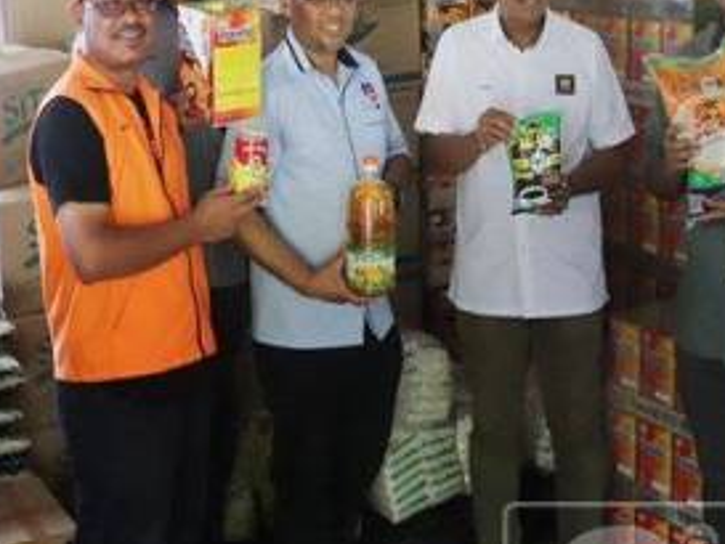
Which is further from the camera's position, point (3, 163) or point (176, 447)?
point (3, 163)

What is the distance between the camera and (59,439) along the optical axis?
3671mm

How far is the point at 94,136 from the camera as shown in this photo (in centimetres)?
276

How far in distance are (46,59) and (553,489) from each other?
1766mm

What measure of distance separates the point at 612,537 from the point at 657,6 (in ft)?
4.47

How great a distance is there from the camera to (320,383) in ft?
10.6

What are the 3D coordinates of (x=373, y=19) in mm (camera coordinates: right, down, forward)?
(30, -701, 4157)

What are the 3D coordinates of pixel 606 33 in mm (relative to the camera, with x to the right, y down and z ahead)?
(655, -641, 4006)

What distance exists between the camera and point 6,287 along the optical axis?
3.53 metres

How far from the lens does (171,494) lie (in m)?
2.99

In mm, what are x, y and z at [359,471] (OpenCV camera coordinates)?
(-6, 445, 3365)

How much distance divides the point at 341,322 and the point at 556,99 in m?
0.76

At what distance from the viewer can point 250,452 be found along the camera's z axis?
382 centimetres

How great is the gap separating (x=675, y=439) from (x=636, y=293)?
0.54 meters

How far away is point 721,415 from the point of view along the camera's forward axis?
3.31 meters

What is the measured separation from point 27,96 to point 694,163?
157 cm

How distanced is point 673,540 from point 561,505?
283 millimetres

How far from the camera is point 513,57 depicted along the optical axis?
3.45 metres

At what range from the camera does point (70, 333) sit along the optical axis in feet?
9.40

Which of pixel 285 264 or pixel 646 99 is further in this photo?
pixel 646 99
